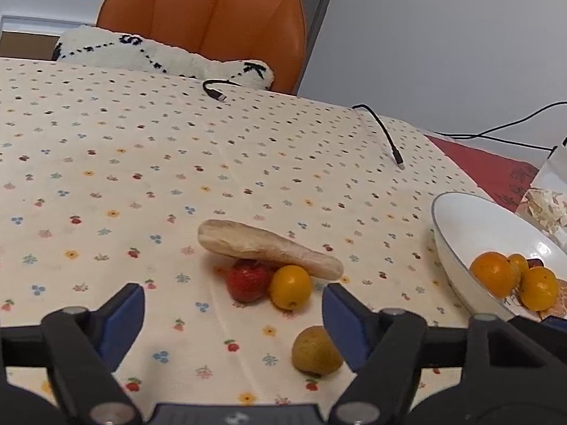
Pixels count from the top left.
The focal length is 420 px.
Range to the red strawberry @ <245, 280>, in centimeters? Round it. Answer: 23 centimeters.
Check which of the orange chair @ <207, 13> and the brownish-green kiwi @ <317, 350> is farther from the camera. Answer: The orange chair.
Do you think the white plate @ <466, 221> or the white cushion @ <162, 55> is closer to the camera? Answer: The white plate.
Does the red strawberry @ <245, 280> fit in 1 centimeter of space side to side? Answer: No.
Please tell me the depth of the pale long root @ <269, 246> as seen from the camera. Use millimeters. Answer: 233 millimeters.
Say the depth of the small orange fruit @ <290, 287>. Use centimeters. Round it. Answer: 23 centimeters.
